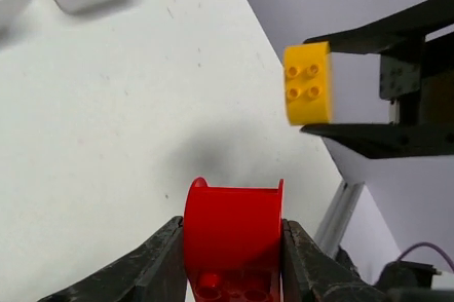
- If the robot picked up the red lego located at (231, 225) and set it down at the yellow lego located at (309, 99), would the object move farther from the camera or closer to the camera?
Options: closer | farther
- farther
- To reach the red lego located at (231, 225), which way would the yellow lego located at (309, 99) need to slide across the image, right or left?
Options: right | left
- left
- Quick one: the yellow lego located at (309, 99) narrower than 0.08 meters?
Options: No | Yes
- Yes
